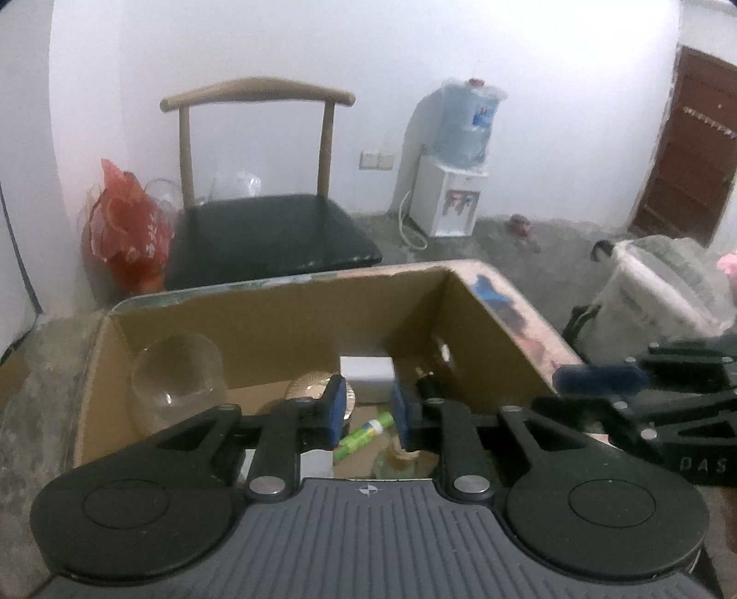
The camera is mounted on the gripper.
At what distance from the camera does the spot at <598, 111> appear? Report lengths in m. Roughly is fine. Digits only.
1.5
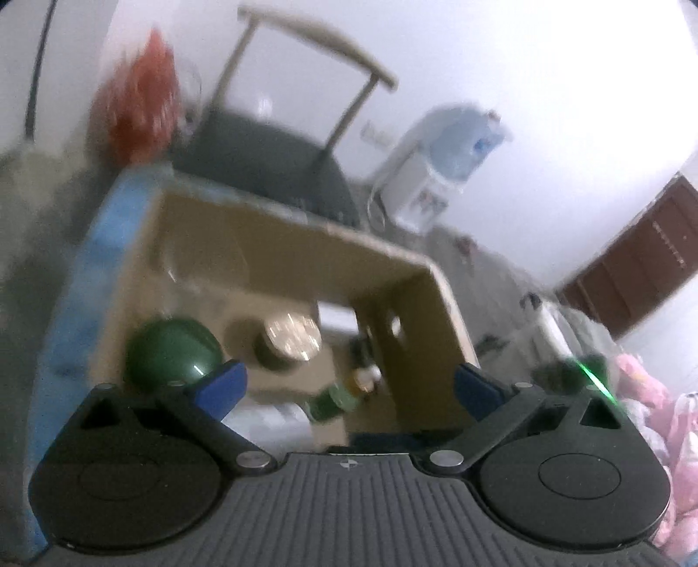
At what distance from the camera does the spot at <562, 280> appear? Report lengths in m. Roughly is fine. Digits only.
2.5
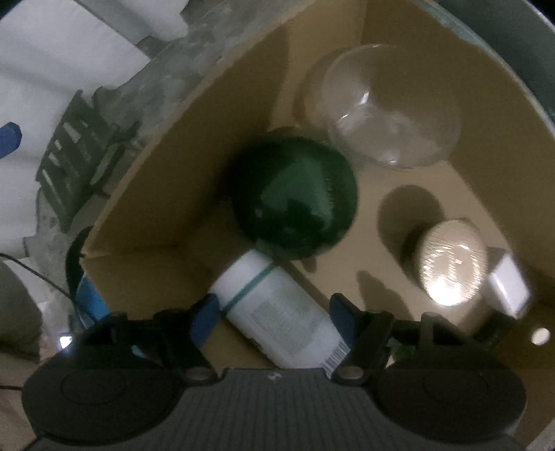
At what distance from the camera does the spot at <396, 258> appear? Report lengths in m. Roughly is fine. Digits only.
0.2
